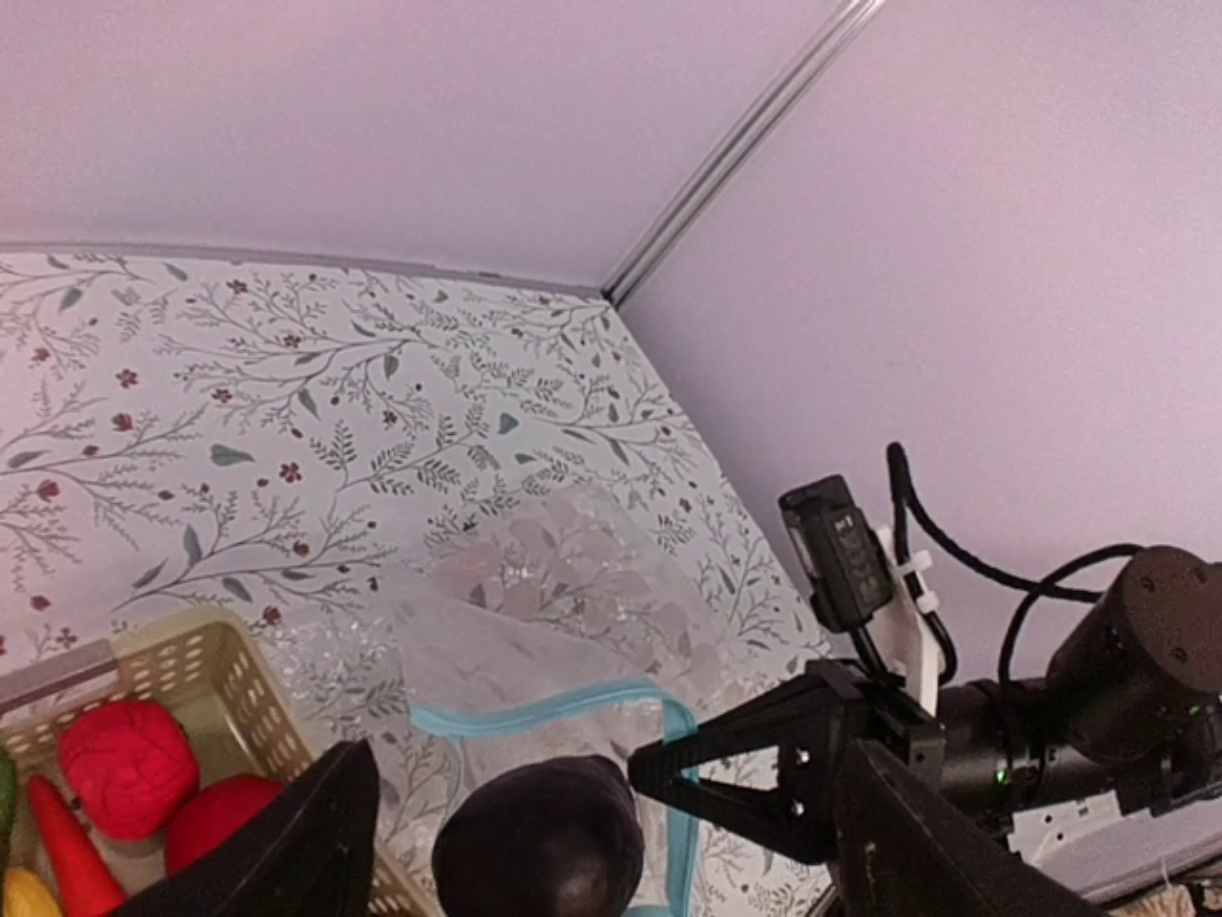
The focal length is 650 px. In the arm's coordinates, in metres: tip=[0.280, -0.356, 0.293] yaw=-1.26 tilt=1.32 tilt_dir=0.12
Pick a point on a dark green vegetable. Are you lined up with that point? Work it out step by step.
Dark green vegetable: pixel (545, 841)
Where the gripper would land, going straight down: (280, 882)
Error right in the picture ≈ 0.054 m
Error up in the picture ≈ 0.015 m
Picture right, in the arm's axes = (cos(yaw), sin(yaw)) = (cos(-1.26), sin(-1.26)) = (0.306, -0.952)
Picture up, in the arm's axes = (-sin(yaw), cos(yaw)) = (0.952, 0.306)
Move = error right * picture right + error up * picture up = 0.054 * (0.306, -0.952) + 0.015 * (0.952, 0.306) = (0.031, -0.047) m
New position = tip + move = (0.280, -0.356) + (0.031, -0.047) = (0.311, -0.403) m
Distance to move = sqrt(0.031^2 + (-0.047)^2) = 0.056 m
Lined up (within 0.02 m)? 0.056 >= 0.02, so no
